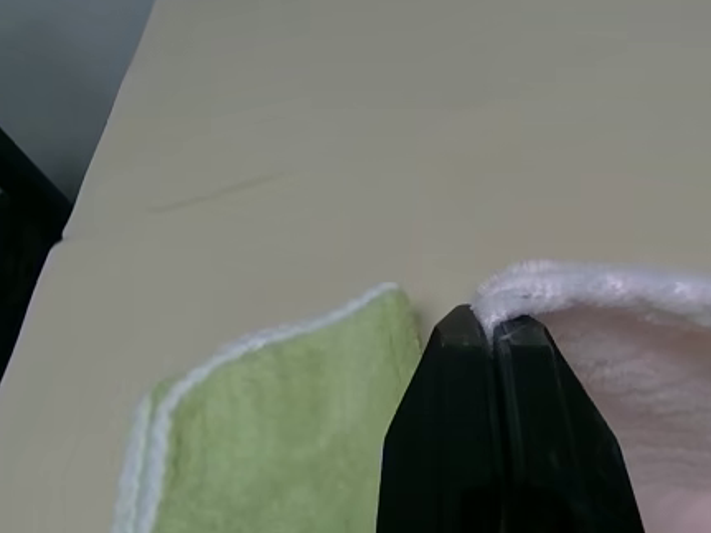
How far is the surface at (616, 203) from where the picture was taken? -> 317 mm
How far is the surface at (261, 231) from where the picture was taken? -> 409 mm
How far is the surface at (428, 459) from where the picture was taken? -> 75 mm
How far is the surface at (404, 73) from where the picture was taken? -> 471 mm
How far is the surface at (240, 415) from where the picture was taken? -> 271 mm
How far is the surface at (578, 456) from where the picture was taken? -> 72 mm
